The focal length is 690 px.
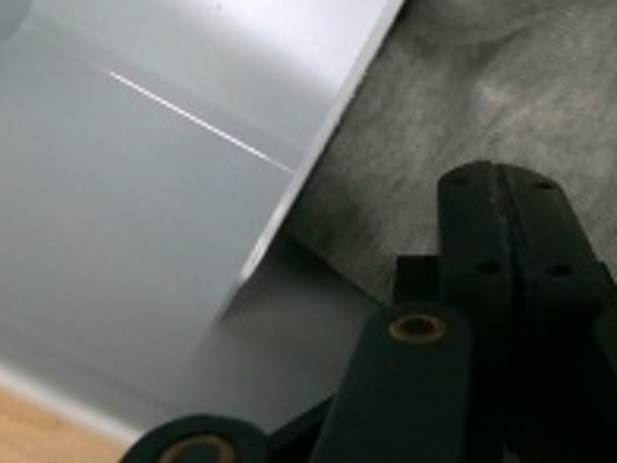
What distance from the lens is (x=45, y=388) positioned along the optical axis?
7.0cm

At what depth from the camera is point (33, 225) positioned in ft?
0.302

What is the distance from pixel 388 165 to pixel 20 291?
6.1 centimetres

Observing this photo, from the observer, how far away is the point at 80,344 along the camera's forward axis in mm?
78

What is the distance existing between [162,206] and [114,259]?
0.034 ft

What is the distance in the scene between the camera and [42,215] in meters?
0.095

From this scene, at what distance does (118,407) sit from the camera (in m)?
0.063

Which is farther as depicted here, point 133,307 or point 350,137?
point 350,137

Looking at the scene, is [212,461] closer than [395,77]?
Yes

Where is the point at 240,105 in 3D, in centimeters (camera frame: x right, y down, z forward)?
(-1.2, -2.5, 13.7)

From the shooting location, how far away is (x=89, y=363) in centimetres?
7.5

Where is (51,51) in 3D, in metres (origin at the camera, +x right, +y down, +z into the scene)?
(-0.047, -0.034, 0.137)

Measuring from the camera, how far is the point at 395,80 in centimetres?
11.8

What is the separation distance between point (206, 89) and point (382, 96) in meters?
0.037

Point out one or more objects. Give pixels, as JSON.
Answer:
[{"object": "grey cloth", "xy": [558, 89]}]

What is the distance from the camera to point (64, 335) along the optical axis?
0.254 feet

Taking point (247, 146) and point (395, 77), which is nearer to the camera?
point (395, 77)

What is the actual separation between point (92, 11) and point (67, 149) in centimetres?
3.8
